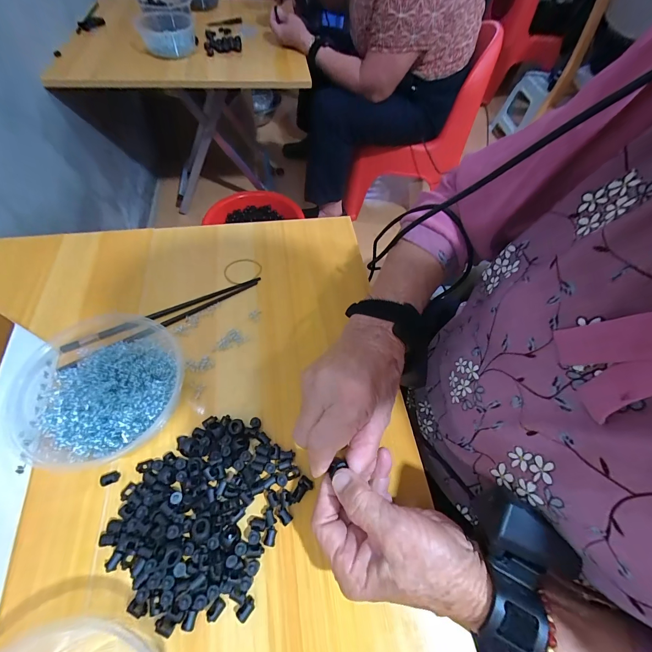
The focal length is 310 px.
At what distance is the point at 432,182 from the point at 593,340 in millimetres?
1045

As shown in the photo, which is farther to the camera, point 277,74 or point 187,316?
point 277,74

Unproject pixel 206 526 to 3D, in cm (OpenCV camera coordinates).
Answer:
(-10.2, 17.1, 26.5)

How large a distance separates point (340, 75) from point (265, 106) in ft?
2.913

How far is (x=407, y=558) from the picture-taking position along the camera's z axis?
0.655 feet

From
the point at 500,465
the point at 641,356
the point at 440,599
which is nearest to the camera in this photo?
the point at 641,356

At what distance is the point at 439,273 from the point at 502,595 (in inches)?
10.09

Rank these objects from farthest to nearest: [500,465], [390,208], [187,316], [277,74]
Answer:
[390,208]
[277,74]
[187,316]
[500,465]

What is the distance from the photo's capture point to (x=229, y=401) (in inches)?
13.06

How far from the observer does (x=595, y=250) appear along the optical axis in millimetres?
203

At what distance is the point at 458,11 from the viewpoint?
2.223ft

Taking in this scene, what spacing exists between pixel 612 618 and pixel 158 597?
0.332 metres

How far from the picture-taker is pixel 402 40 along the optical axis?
682 millimetres

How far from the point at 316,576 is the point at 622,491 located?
233 mm

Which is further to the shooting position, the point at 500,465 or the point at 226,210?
the point at 226,210

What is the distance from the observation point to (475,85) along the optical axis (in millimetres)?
867

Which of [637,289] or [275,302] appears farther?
[275,302]

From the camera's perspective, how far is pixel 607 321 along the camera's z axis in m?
0.188

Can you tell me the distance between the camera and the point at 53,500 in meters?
0.284

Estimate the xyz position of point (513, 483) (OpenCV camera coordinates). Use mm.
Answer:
(148, 125, 243)

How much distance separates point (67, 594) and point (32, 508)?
0.082 m

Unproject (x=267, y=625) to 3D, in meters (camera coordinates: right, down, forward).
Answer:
(-0.047, 0.241, 0.252)

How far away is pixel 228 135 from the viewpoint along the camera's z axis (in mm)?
1163
